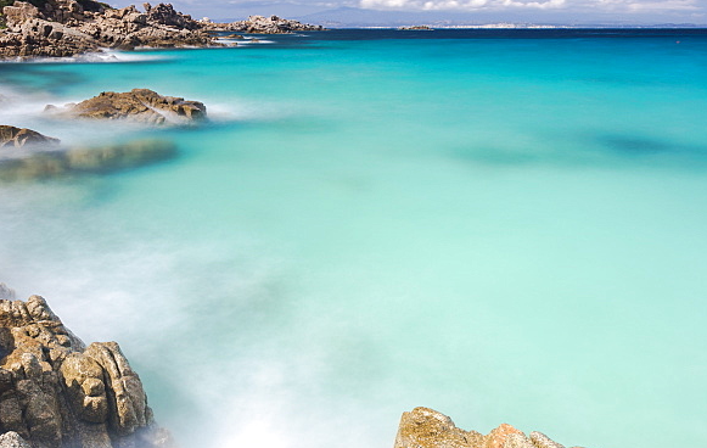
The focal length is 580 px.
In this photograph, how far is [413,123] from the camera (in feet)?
93.1

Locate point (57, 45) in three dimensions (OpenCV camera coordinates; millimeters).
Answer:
(-28917, -17620, 58175)

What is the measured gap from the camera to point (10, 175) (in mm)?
17381

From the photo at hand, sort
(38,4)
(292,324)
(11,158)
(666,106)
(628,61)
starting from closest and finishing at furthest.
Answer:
(292,324) → (11,158) → (666,106) → (628,61) → (38,4)

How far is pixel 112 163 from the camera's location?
19399 millimetres

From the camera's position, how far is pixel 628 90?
126ft

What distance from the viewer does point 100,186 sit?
17028mm

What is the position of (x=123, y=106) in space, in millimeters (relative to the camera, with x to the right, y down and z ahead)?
(-9893, -5125, 25540)

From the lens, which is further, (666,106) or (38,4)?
(38,4)

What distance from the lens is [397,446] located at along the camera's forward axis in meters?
5.89

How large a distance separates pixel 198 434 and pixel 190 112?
2114 cm

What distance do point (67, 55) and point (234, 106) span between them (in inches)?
1356

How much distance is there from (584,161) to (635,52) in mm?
61341

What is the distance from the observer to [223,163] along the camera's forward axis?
20.5m

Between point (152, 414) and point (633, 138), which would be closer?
point (152, 414)

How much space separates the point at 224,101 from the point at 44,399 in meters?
29.8

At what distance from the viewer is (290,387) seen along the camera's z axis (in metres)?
8.71

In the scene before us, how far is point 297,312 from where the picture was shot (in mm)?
10701

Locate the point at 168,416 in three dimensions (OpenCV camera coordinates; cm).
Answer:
(-247, 259, 806)

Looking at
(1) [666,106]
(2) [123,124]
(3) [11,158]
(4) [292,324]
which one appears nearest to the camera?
(4) [292,324]

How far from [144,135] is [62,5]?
70097 mm

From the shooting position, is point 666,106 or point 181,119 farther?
point 666,106

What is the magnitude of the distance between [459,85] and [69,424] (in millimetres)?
39805
